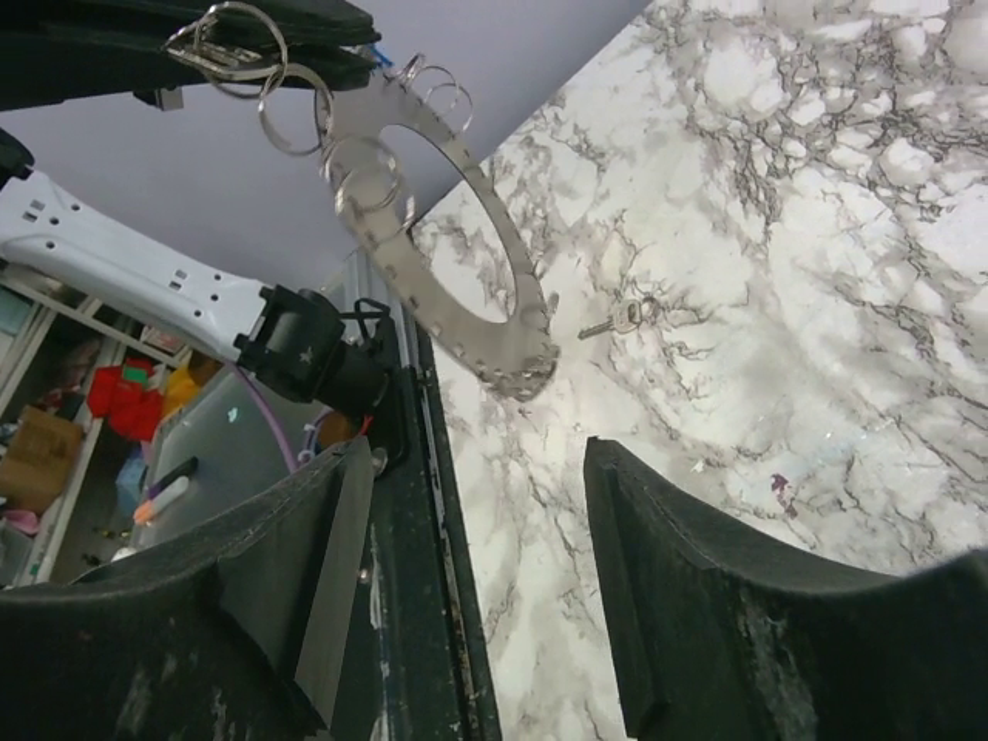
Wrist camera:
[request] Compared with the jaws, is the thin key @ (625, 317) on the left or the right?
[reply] Right.
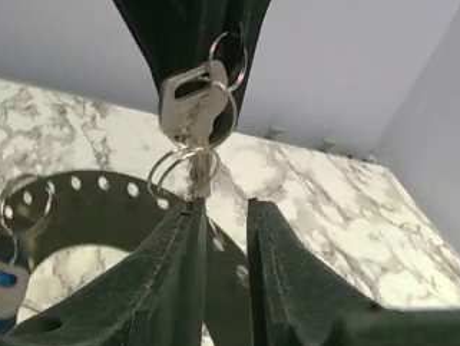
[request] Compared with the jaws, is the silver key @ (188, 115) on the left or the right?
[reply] Left.
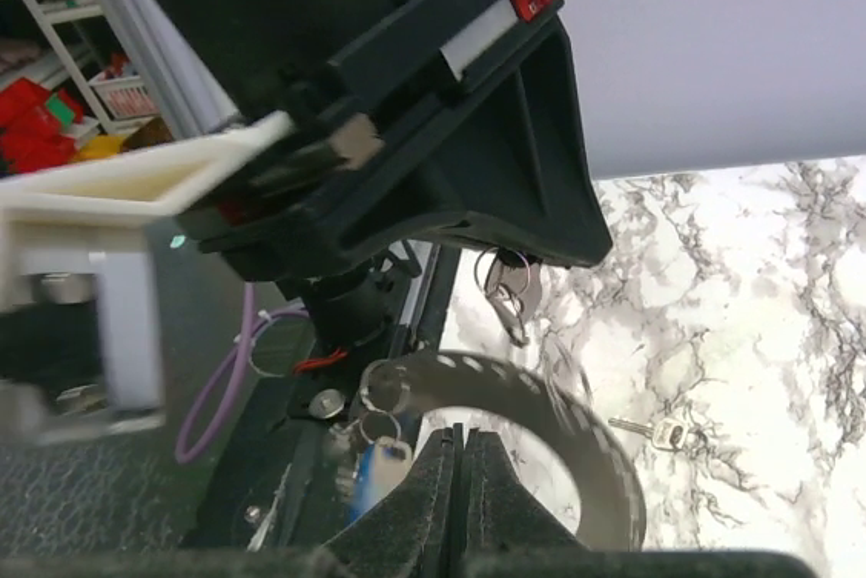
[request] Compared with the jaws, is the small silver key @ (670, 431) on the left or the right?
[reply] Right.
